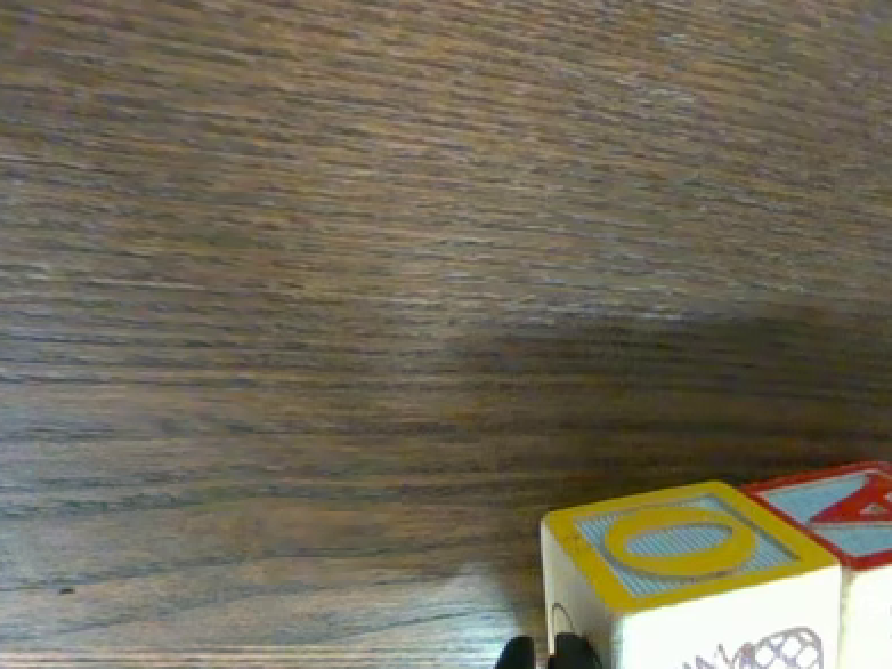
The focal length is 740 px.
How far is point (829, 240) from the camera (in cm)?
11.2
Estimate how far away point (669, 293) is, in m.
0.107
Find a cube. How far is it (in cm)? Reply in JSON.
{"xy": [694, 585], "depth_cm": 8.7}
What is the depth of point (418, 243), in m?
0.095
